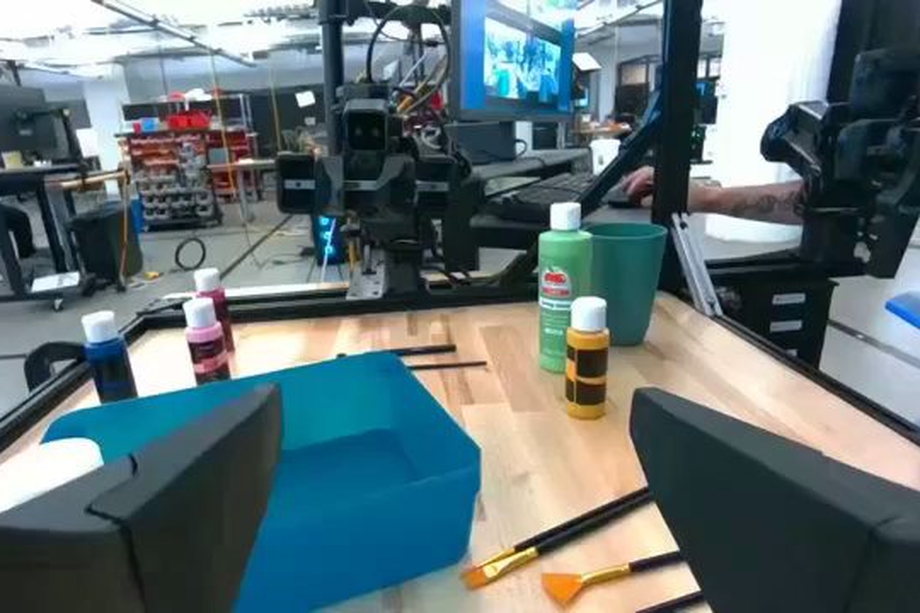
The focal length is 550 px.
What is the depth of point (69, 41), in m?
3.991
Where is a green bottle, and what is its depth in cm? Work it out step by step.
Pixel: (564, 256)
Endpoints: (539, 287), (588, 287)
Apparent size = 588 - 539 = 49 px
True size ≈ 4.5 cm
Distance = focal length * true size / apparent size = 550 * 4.5 / 49 = 50.5 cm
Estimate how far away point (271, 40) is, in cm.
418.1
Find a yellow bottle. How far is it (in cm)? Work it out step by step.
Pixel: (586, 332)
Endpoints: (587, 297), (587, 418)
Apparent size = 418 - 297 = 121 px
True size ≈ 10.1 cm
Distance = focal length * true size / apparent size = 550 * 10.1 / 121 = 45.9 cm
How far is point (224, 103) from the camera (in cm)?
411.4
